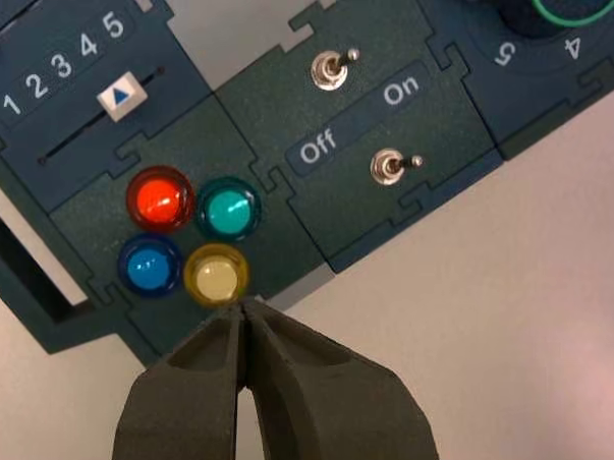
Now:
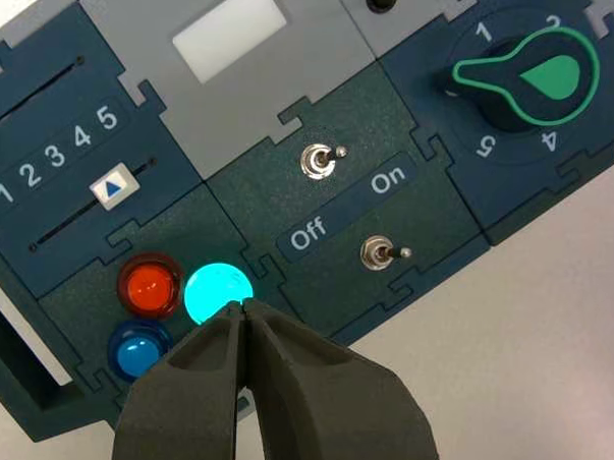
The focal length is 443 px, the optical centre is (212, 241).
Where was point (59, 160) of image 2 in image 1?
[66, 70]
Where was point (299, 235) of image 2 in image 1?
[309, 148]
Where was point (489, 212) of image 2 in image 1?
[504, 125]
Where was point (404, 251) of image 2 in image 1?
[416, 160]
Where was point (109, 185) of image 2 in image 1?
[116, 92]
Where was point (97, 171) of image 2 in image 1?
[104, 81]
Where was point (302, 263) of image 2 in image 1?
[312, 176]
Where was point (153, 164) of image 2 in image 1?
[160, 74]
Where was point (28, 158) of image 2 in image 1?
[34, 68]
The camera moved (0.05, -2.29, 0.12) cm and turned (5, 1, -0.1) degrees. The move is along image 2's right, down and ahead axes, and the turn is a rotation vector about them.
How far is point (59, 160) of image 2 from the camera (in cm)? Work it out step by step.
In image 1: (66, 70)
Lens distortion: small
Corrected for the turn = (66, 70) rotated by (-5, -1, 0.1) degrees = (62, 112)
Disparity in y = 112 - 160 = -48 px
Pixels from centre = 112 - 241 = -129 px
Depth = (focal length * move down - pixels from centre * move ahead) / disparity = (443 * (-2.29) - (-129) * 0.12) / (-48) = (-1014.47 - (-15.48)) / (-48) = -998.99 / (-48) = 20.8 cm
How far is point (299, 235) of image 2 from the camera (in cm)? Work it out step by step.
In image 1: (309, 148)
Lens distortion: small
Corrected for the turn = (309, 148) rotated by (-5, -1, 0.1) degrees = (300, 188)
Disparity in y = 188 - 235 = -47 px
Pixels from centre = 188 - 241 = -53 px
Depth = (focal length * move down - pixels from centre * move ahead) / disparity = (443 * (-2.29) - (-53) * 0.12) / (-47) = (-1014.47 - (-6.36)) / (-47) = -1008.11 / (-47) = 21.4 cm
